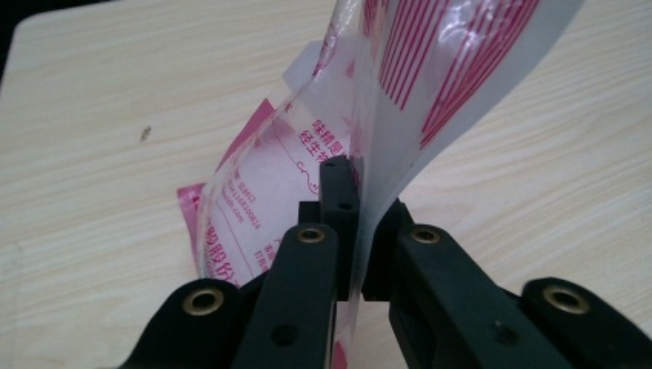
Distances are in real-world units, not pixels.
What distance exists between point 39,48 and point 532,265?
1.462 ft

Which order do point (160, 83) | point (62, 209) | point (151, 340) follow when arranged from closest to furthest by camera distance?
1. point (151, 340)
2. point (62, 209)
3. point (160, 83)

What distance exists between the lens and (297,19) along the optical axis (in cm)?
34.1

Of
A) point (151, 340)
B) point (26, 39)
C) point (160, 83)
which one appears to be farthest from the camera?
point (26, 39)

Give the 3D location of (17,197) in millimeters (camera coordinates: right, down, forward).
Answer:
(-205, 9, 220)

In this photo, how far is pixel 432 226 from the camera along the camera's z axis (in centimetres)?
8.1

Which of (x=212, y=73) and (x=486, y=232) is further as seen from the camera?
(x=212, y=73)

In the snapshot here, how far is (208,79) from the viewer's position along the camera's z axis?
0.29 meters

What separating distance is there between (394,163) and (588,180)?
218 mm

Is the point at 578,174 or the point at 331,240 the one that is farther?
the point at 578,174

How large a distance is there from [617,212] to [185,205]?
276 millimetres

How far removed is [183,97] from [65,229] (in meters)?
0.13

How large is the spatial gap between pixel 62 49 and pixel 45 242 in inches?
8.30

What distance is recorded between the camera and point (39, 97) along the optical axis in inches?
10.82

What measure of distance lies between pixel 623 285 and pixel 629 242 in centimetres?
3.1

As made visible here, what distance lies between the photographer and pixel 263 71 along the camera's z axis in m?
0.29

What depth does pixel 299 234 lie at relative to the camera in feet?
0.25

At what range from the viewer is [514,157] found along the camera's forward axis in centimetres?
23.8

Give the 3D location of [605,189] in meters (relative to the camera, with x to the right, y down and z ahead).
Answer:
(0.187, 0.003, 0.222)

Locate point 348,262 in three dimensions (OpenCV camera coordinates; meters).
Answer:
(0.006, 0.020, 0.086)

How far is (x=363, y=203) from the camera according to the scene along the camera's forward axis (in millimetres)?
86

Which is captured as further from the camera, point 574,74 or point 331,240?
point 574,74

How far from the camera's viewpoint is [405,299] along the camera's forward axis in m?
0.07
